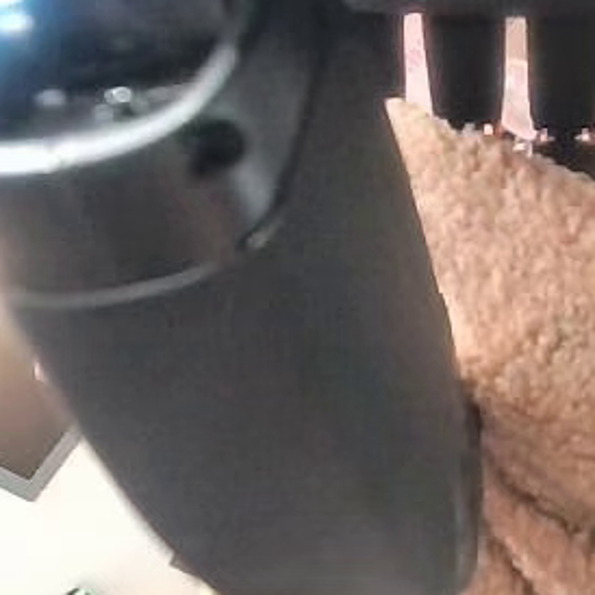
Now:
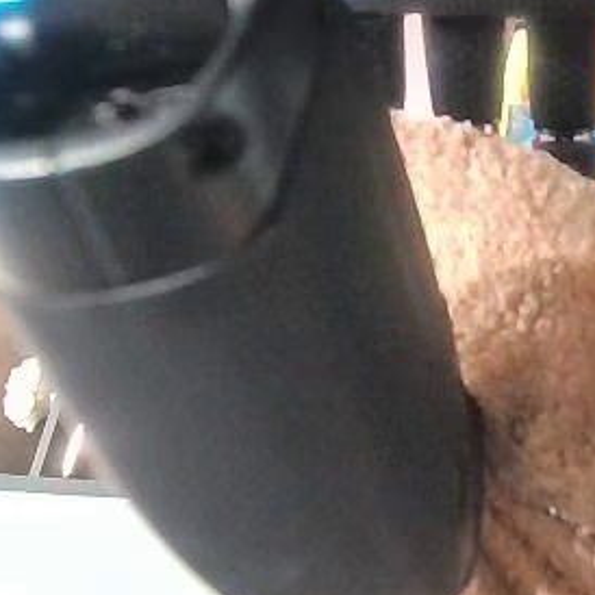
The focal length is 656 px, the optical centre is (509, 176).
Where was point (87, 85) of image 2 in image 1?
on the gripper
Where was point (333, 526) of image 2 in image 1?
on the gripper
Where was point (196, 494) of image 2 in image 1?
on the gripper
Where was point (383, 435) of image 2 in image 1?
on the gripper
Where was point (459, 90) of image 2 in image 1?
on the gripper
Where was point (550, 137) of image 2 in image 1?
on the gripper
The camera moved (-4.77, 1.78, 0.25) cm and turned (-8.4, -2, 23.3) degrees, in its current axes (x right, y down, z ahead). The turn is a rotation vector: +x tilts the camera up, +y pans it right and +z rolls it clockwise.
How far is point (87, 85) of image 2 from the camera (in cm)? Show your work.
In image 1: it moves with the camera, so can't triangulate
Depth by eye ≈ 4.8 cm
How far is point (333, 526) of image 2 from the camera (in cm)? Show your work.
In image 1: it moves with the camera, so can't triangulate
Depth by eye ≈ 6.7 cm
